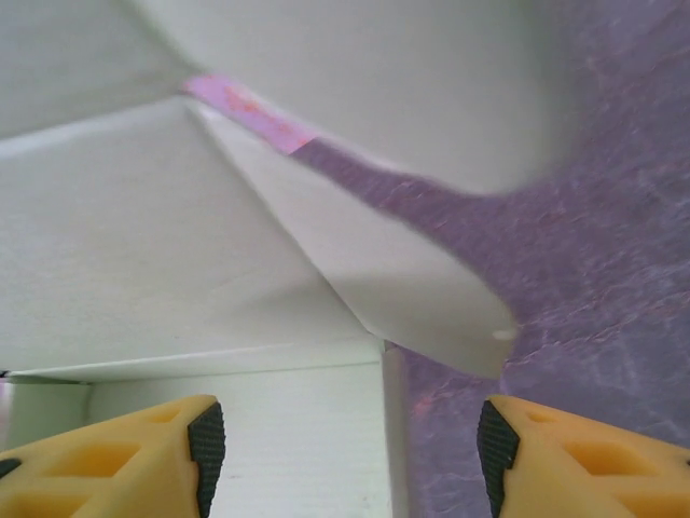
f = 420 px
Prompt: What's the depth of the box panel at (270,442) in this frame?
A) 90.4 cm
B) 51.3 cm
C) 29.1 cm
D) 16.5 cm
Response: D) 16.5 cm

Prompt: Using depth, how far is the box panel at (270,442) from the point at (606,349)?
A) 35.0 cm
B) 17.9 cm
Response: B) 17.9 cm

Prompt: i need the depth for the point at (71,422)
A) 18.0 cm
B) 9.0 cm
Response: A) 18.0 cm

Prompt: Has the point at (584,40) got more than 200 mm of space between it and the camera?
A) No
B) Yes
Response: B) Yes

